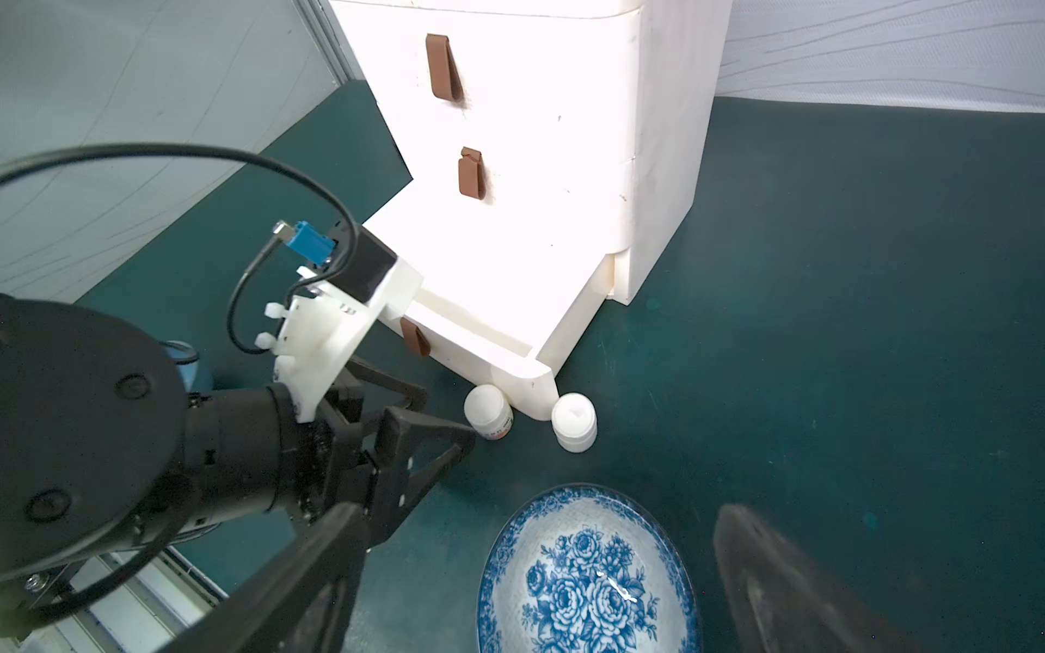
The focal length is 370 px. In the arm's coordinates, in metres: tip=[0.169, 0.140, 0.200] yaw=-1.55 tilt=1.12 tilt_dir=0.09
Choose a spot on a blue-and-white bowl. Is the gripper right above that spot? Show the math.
Blue-and-white bowl: at (585, 583)
Going straight down, the gripper lands at: (569, 586)
Gap right in the picture ≈ 0.010 m
Gap up in the picture ≈ 0.001 m
Picture right, in the arm's axes = (cos(yaw), sin(yaw)) = (cos(-1.55), sin(-1.55)) = (0.021, -1.000)
Picture up, in the arm's axes = (-sin(yaw), cos(yaw)) = (1.000, 0.021)
Move = gap right × picture right + gap up × picture up = 0.010 × (0.021, -1.000) + 0.001 × (1.000, 0.021) = (0.001, -0.010) m
Goal = tip + move = (0.169, 0.140) + (0.001, -0.010) = (0.170, 0.130) m
Distance to move = √(0.001² + (-0.010)²) = 0.010 m
Lined up (within 0.02 m)? 0.010 < 0.02, so yes
